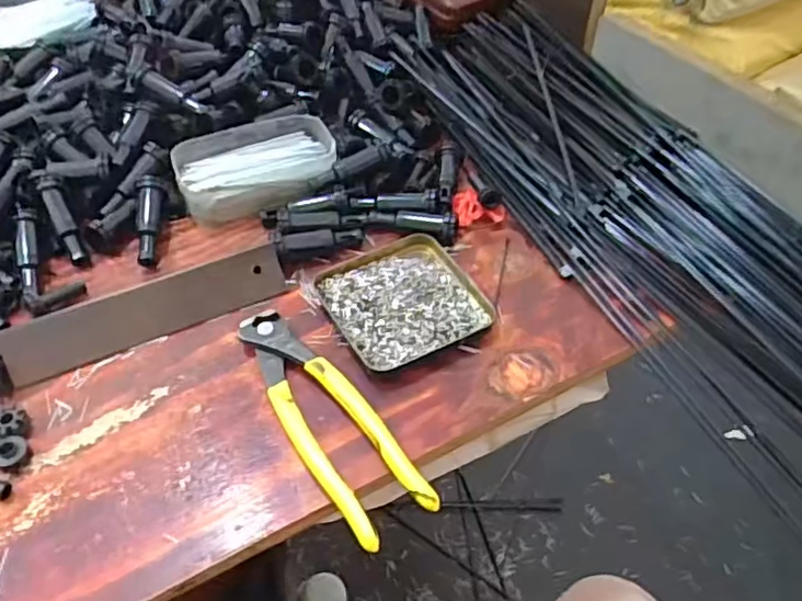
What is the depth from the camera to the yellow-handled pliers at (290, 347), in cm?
39.3
